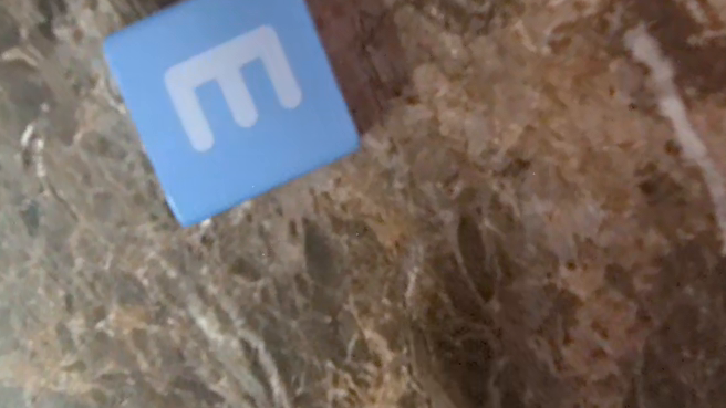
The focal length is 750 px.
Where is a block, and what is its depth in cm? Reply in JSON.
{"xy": [218, 70], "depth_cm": 11.2}
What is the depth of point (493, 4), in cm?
13.0
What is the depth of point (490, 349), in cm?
13.4
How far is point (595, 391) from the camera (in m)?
0.136
